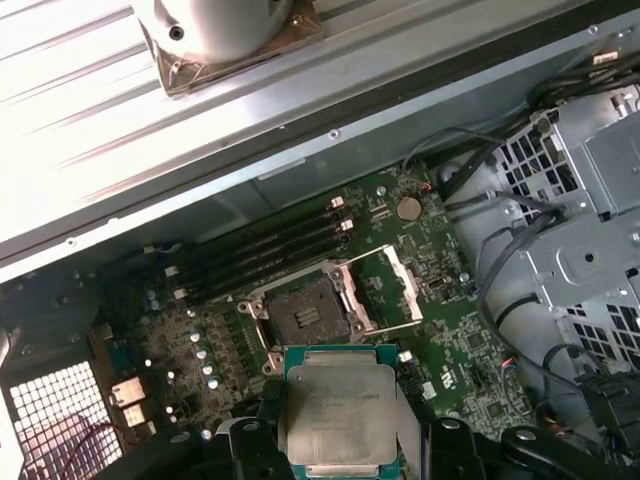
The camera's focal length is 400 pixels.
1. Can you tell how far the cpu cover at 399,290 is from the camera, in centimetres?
33.3 cm.
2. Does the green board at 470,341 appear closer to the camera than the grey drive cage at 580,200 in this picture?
No.
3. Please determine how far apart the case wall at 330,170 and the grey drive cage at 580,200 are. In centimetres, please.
17.0 cm.
